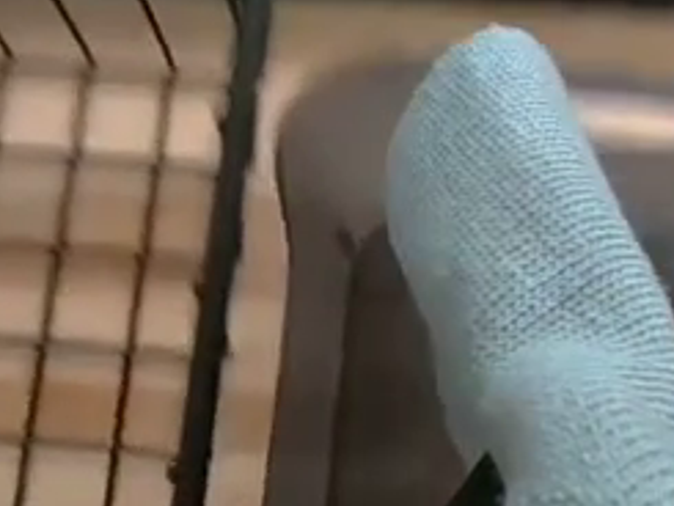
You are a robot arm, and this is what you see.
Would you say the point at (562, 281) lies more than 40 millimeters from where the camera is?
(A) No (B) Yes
B

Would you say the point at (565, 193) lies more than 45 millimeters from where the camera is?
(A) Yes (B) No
A

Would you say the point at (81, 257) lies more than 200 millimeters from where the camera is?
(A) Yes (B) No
A

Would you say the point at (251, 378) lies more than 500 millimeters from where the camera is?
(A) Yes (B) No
B

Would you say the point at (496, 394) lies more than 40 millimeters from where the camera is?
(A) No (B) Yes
B

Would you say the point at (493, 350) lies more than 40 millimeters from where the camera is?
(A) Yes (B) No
A

